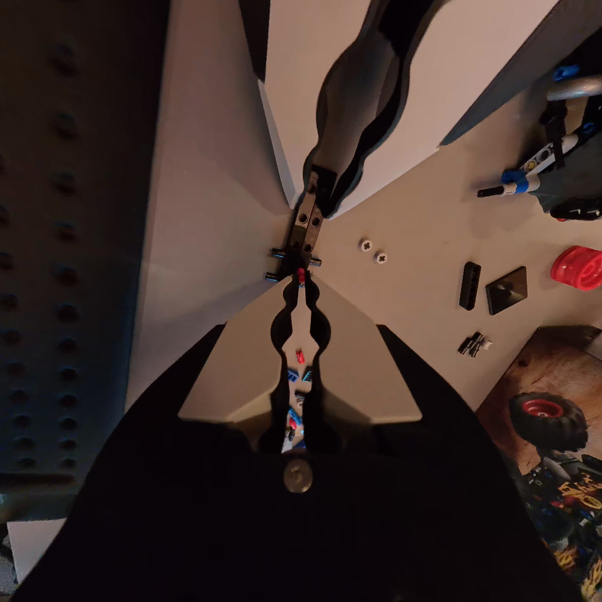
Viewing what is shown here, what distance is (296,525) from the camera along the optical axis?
4.3cm

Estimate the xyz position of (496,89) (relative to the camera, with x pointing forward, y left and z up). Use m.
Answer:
(0.075, -0.058, 0.063)

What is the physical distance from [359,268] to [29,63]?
174 millimetres

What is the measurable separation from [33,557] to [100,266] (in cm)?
35.8

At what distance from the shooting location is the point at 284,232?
6.10 inches

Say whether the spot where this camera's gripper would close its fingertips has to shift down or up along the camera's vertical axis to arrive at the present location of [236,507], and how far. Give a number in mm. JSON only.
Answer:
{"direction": "down", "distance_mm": 52}

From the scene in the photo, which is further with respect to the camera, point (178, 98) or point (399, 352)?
point (178, 98)

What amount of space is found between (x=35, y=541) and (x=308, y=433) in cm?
29.7

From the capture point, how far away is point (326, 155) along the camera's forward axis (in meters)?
0.14

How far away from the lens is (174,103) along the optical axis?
0.12 metres

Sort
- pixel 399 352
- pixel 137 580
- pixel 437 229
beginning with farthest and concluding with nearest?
pixel 437 229, pixel 399 352, pixel 137 580

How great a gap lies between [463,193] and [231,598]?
20.6 centimetres

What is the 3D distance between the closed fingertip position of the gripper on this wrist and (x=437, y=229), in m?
0.10

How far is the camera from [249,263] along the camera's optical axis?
0.16 metres

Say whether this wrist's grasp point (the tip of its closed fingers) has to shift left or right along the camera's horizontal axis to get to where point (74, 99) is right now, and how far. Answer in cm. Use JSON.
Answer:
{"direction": "left", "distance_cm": 8.8}

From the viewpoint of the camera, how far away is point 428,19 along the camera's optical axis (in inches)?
2.51

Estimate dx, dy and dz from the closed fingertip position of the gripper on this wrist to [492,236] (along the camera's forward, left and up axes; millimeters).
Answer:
(30, -138, 32)

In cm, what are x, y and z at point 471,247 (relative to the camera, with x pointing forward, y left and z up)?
(18.4, -12.4, 3.9)

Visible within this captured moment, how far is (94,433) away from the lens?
176 mm

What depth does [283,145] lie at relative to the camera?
100 mm

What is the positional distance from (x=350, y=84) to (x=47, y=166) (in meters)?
0.14

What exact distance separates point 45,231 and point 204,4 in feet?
0.39

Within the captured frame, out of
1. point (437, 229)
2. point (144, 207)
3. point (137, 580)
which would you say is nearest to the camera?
point (137, 580)

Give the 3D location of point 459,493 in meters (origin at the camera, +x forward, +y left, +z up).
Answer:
(0.050, -0.031, -0.038)

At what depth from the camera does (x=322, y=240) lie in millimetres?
162

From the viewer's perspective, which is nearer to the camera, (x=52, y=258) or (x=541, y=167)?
(x=52, y=258)
